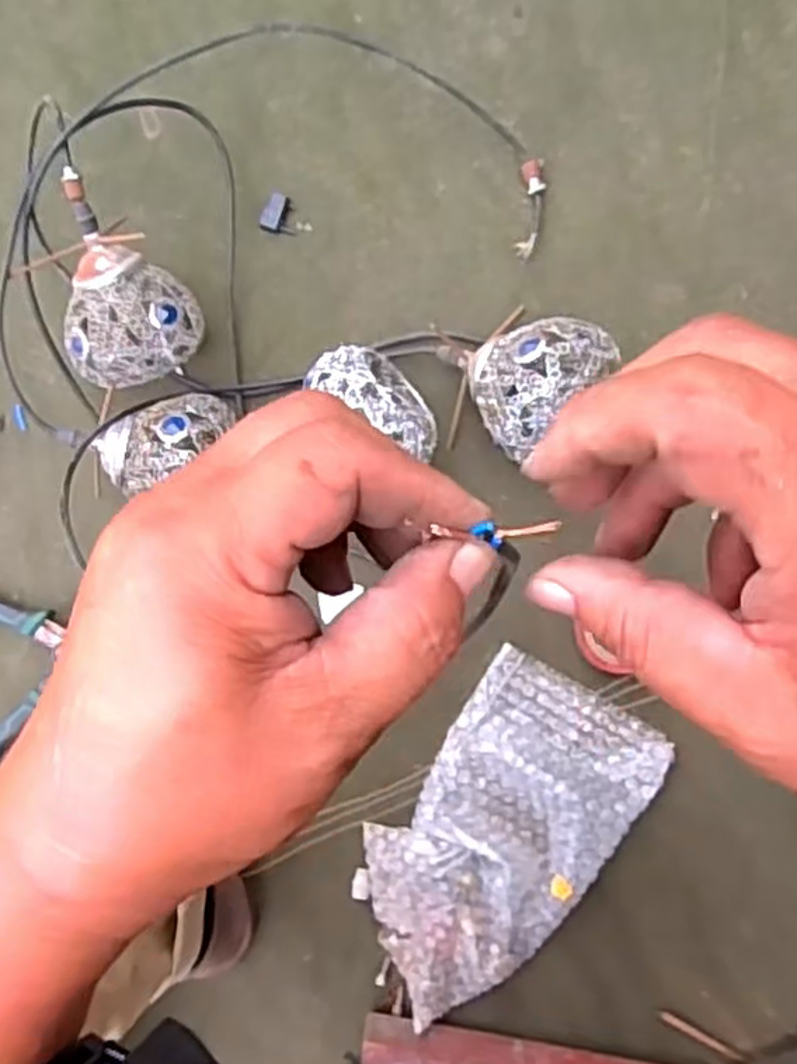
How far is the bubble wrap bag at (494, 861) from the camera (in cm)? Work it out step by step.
Opposite edges: (648, 724), (414, 1028)
True size: about 28.4 cm
Apparent size = sqrt((648 - 414)^2 + (1028 - 724)^2) = 384 px
Focal length: about 890 px
Depth = focal length * true size / apparent size = 890 * 28.4 / 384 = 65.8 cm
